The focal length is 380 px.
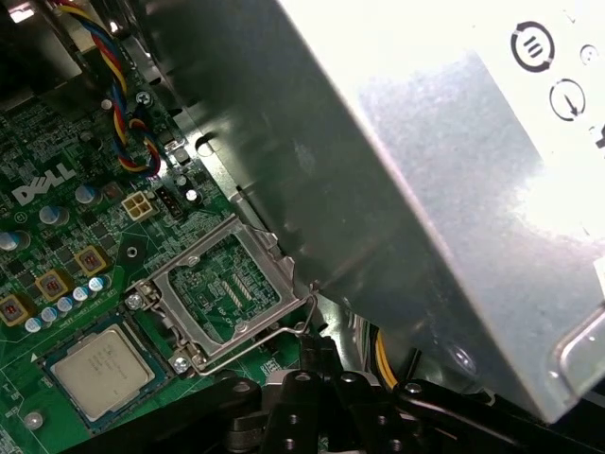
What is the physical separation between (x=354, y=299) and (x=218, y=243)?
89 millimetres

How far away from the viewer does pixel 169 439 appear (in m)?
0.084

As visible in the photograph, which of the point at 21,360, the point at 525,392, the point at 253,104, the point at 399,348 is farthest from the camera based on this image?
the point at 399,348

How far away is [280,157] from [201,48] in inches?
1.25

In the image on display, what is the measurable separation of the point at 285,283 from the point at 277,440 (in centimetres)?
10.6

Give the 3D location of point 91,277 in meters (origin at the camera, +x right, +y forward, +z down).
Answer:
(-0.093, 0.165, 0.019)

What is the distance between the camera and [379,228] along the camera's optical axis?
0.058 m

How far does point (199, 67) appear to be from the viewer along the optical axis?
10.2 centimetres

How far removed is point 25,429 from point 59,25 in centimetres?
16.8

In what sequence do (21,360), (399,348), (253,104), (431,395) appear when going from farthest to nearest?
(399,348)
(21,360)
(431,395)
(253,104)

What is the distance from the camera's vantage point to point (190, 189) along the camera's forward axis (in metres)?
0.173

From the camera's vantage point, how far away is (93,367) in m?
0.161

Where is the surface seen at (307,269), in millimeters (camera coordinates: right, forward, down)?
(3, 156, 14)

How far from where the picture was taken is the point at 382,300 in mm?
82

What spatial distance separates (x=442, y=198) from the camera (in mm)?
45

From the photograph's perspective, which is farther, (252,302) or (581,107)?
(252,302)

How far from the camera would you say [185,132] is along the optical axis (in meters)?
0.184

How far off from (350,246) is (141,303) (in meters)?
0.127

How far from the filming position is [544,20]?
4.8 cm

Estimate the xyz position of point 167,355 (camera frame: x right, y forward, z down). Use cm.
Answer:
(-6.1, 17.1, 5.5)

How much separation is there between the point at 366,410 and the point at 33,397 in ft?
0.494

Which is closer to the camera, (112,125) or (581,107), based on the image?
(581,107)

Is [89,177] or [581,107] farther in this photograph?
[89,177]
